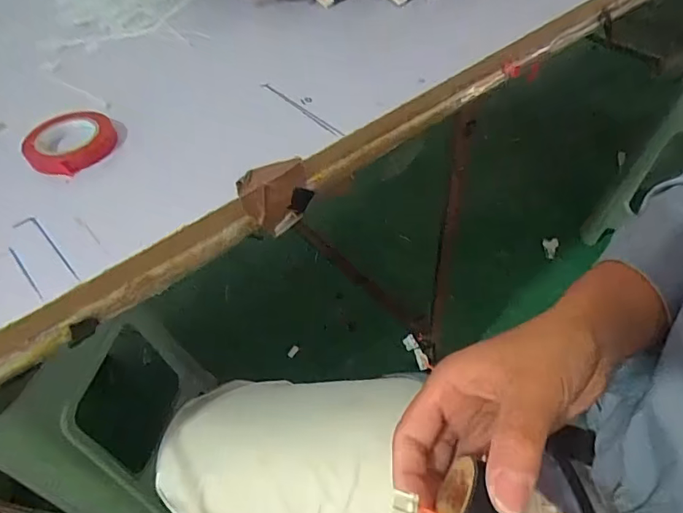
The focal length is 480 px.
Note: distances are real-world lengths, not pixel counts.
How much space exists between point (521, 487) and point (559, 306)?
115 millimetres

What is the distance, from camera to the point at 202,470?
1.342 ft

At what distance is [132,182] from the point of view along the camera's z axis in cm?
64.1

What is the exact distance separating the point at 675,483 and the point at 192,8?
1.977 feet

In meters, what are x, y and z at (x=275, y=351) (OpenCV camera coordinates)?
(-0.150, 0.217, 1.101)

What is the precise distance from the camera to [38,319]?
263 mm

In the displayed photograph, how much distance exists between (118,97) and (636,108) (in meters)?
1.314

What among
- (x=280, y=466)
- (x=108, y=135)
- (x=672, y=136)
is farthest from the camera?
(x=672, y=136)

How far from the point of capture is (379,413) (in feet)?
1.396

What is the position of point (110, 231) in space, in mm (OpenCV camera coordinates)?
(-327, -35, 683)

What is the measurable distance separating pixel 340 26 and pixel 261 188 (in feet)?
1.036

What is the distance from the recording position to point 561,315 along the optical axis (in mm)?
267

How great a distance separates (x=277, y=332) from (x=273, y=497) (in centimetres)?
70.2

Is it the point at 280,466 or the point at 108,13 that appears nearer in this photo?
the point at 280,466

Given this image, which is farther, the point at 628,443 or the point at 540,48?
the point at 540,48

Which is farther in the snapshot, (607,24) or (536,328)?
(607,24)

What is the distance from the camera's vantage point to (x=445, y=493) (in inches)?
9.36

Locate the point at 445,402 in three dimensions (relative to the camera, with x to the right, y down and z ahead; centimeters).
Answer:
(5.4, 7.6, 25.0)

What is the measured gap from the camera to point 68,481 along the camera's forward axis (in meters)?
0.700

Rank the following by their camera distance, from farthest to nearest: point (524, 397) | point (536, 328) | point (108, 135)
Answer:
1. point (108, 135)
2. point (536, 328)
3. point (524, 397)

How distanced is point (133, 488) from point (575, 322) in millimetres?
776

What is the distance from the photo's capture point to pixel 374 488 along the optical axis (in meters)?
0.386

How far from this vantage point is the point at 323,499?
39.3 centimetres
